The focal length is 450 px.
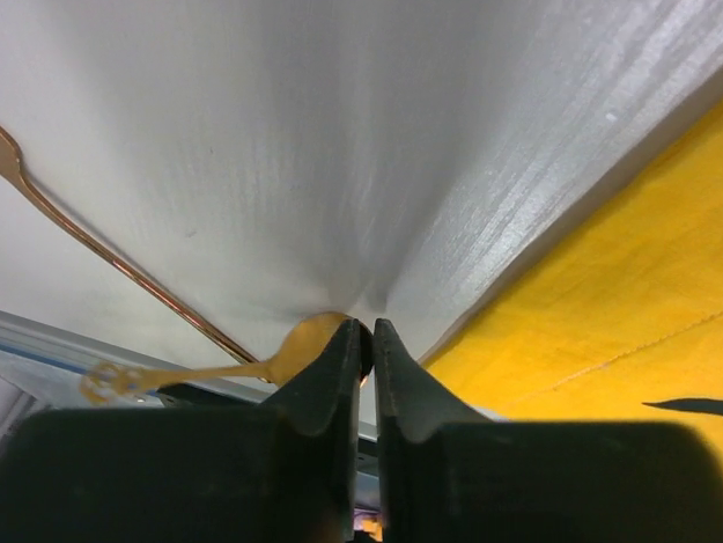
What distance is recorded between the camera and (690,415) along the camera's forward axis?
0.157 m

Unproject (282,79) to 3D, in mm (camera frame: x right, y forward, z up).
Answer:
(-15, 86, 37)

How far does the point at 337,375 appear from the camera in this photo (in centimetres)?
9.5

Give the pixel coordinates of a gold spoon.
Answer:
(301, 345)

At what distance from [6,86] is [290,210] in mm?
73

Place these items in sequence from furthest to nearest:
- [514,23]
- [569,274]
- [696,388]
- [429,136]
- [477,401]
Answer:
1. [477,401]
2. [696,388]
3. [569,274]
4. [429,136]
5. [514,23]

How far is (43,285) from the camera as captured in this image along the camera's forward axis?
21.9 cm

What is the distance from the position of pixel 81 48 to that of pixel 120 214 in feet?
0.202

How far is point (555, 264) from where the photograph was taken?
4.23 inches

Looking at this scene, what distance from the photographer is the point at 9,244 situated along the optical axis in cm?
18.8

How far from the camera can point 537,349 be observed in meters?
0.144

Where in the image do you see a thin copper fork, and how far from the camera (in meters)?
(104, 255), 0.166 meters

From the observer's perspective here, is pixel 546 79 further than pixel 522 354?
No

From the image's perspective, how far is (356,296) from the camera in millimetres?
149

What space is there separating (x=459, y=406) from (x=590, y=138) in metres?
0.052

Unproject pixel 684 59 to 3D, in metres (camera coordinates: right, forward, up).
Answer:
(0.047, 0.065, 0.031)

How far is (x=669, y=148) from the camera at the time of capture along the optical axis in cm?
7.7

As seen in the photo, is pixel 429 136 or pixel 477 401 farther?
pixel 477 401
